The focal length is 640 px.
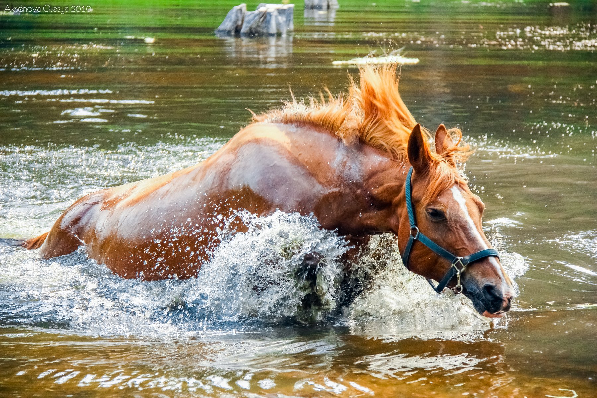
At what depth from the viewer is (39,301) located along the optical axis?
16.5 ft

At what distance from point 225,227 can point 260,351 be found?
97 centimetres

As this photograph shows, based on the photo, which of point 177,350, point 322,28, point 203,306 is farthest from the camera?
point 322,28

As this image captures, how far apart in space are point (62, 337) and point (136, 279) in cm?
85

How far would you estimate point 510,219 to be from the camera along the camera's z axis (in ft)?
22.8

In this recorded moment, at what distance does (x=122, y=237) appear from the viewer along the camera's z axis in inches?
202

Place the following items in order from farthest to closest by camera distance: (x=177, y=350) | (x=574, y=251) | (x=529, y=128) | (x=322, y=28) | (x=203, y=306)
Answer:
(x=322, y=28)
(x=529, y=128)
(x=574, y=251)
(x=203, y=306)
(x=177, y=350)

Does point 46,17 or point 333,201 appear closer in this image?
point 333,201

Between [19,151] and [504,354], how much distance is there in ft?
26.6

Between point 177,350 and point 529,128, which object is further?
point 529,128

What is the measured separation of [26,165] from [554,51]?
1898 cm

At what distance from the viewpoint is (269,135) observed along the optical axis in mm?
4457

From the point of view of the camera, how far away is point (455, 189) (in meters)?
3.71

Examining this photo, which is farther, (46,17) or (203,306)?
(46,17)

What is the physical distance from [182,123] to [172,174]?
650 centimetres

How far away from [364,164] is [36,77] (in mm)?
14034

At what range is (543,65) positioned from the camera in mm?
18922

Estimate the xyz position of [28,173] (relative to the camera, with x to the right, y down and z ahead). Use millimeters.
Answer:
(-3667, -340, 8680)

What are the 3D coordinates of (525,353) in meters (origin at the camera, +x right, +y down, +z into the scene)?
(1.34, 0.92, 3.78)

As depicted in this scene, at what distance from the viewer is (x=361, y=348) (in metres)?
3.91

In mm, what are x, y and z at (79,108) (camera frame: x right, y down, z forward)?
(-4368, -1809, 12734)

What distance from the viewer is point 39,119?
11.8m

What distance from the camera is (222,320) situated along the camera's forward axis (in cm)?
457
